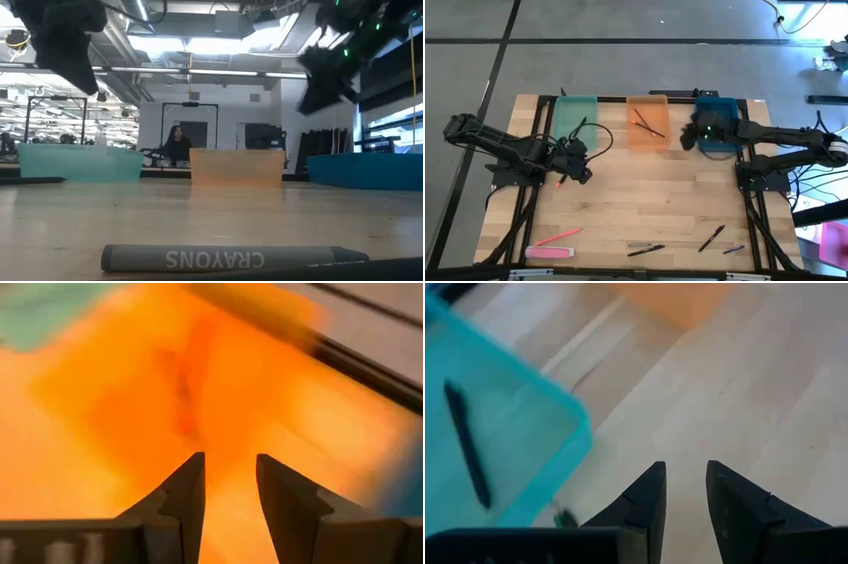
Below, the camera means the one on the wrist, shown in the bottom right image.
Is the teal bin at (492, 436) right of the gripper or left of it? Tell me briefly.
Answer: Left, no doubt.
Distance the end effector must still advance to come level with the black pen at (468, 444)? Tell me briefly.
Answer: 14.0 centimeters in the pointing direction.
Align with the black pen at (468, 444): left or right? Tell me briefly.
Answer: Easy: left.
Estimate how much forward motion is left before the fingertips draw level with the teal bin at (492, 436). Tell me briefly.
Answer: Something like 15.0 centimeters.
